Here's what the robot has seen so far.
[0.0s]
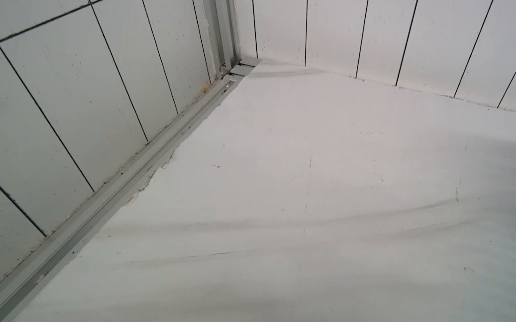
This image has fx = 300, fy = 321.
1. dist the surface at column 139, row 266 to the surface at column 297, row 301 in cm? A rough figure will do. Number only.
11
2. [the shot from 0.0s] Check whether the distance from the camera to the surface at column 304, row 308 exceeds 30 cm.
No
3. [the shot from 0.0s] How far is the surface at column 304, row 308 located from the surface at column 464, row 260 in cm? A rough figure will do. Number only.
12
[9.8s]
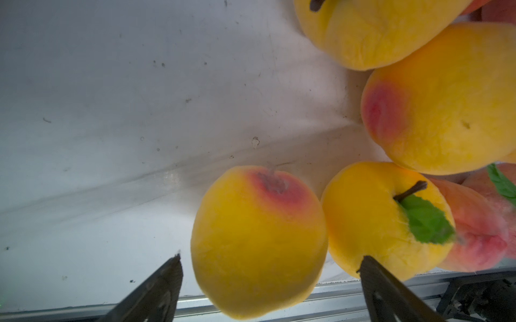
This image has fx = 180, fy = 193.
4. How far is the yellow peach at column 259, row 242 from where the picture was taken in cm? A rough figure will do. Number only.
8
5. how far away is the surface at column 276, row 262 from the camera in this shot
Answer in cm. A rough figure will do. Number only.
8
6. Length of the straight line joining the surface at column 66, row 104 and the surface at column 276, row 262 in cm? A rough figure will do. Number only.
13
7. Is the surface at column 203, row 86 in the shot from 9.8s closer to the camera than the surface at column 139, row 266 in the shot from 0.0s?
Yes
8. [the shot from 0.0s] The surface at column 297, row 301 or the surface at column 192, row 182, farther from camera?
surface at column 192, row 182
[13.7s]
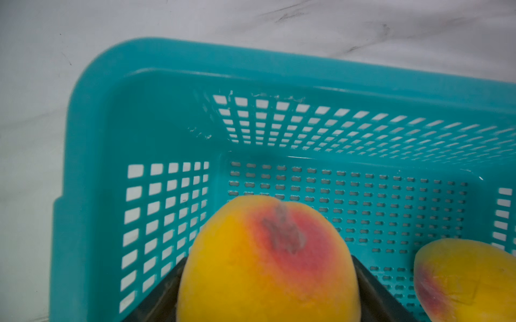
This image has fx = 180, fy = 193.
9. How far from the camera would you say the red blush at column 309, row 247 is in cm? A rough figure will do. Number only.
7
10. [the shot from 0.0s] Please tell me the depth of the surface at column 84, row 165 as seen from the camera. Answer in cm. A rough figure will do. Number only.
33
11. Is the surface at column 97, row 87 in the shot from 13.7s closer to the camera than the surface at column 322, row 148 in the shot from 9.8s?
Yes
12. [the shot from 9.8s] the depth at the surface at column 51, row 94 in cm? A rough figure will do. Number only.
9
